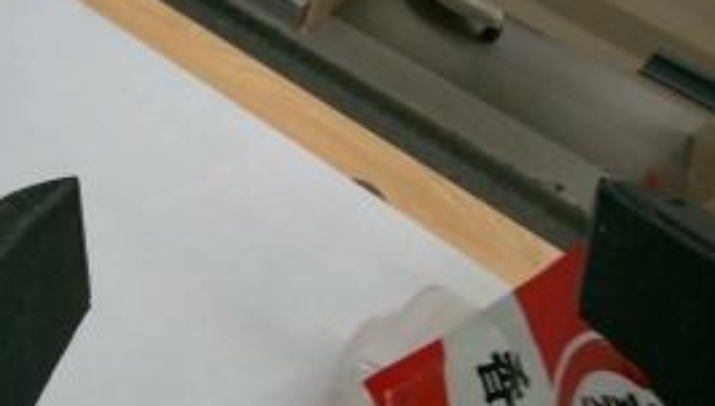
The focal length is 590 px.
The depth of the spot at <614, 396> is ten inches.
Seen from the camera, of the spot at <321, 224> and the spot at <692, 68> the further one is the spot at <692, 68>.
In this image, the depth of the spot at <307, 256> is roughly seventeen inches.
